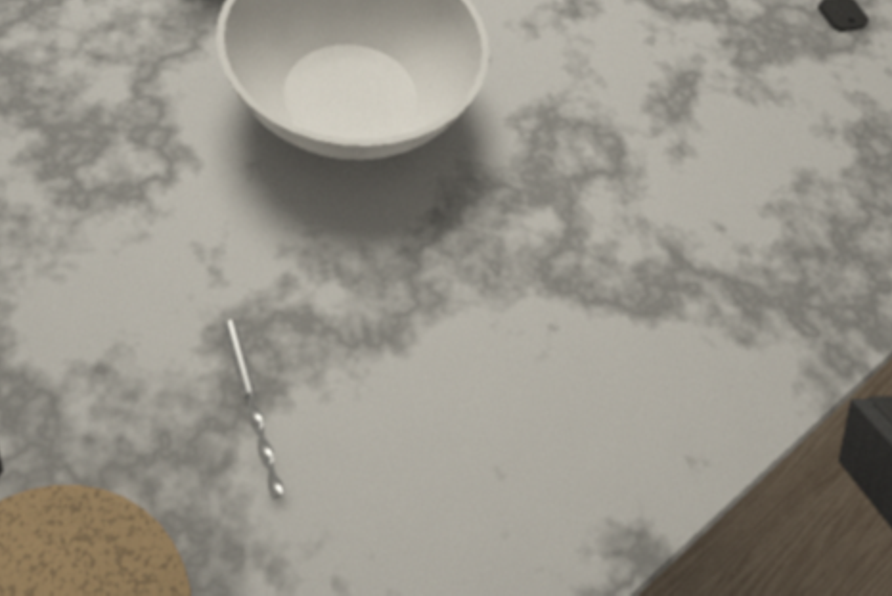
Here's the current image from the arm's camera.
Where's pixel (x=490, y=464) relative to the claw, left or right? The lateral correction needed for pixel (x=490, y=464) is to the right.
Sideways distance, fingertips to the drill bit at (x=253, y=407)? Lining my fingers up with the drill bit at (x=253, y=407) takes a sideways move of 59 millimetres left.
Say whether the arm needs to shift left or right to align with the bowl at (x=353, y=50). The bowl at (x=353, y=50) lies to the gripper's left.
